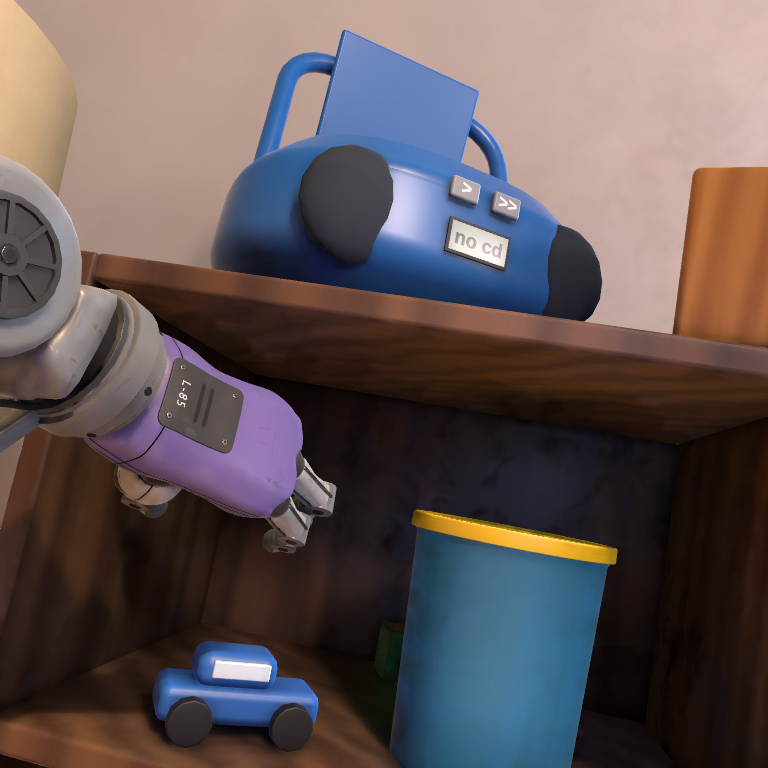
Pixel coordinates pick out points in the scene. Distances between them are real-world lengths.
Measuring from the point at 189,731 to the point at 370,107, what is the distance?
1.603ft

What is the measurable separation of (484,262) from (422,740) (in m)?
0.275

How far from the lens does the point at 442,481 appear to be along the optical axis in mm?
633

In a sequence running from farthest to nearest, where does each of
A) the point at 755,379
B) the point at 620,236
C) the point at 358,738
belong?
1. the point at 620,236
2. the point at 358,738
3. the point at 755,379

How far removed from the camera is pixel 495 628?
371 mm

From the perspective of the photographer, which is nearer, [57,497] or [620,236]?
[57,497]

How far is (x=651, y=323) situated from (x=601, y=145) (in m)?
0.199

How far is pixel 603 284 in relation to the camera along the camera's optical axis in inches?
28.05

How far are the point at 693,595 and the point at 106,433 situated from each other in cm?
42.5

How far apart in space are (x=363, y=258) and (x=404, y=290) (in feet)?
0.107

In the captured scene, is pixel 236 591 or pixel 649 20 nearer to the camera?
pixel 236 591

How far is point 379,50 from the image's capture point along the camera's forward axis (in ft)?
1.957

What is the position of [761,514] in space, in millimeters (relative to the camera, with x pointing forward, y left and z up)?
(410, -222, -77)

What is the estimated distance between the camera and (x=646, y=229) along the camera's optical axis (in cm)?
71.6

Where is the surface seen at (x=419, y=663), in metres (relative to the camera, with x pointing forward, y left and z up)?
(0.392, -0.020, -0.157)

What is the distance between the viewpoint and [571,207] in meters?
0.731

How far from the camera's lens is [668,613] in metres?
0.562

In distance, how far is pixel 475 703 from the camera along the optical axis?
36.8cm

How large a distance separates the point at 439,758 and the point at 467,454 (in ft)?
0.982

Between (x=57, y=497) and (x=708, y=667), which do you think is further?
(x=708, y=667)

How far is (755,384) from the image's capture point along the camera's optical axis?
0.347 m

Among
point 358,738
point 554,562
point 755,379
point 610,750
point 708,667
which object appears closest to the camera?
point 755,379

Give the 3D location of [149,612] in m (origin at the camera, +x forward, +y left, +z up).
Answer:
(0.531, 0.178, -0.174)
